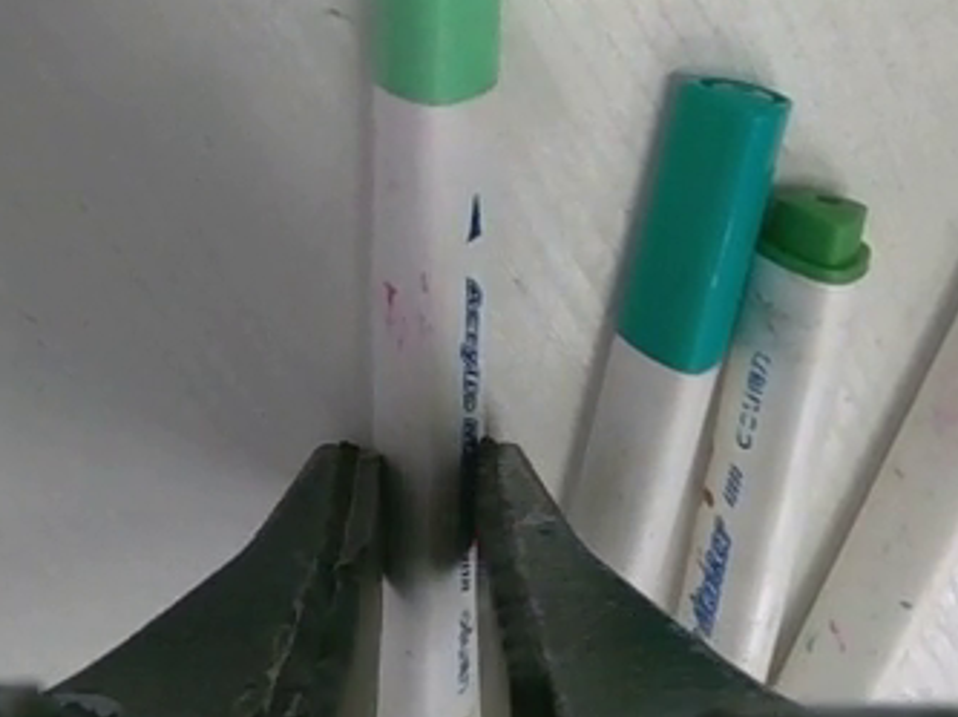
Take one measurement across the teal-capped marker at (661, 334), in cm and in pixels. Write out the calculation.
True span ≈ 1.3 cm
Endpoints: (615, 323), (724, 349)
Span in pixels = √((724 - 615)² + (349 - 323)²) = 112 px
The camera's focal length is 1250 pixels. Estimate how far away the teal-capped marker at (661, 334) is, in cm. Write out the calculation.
Distance = focal length · true span / span in pixels = 1250 · 1.3 / 112 = 14.5 cm
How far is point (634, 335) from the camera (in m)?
0.142
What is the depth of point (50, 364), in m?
0.145
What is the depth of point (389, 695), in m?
0.162
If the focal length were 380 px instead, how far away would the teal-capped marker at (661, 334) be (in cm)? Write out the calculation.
Distance = focal length · true span / span in pixels = 380 · 1.3 / 112 = 4.4 cm
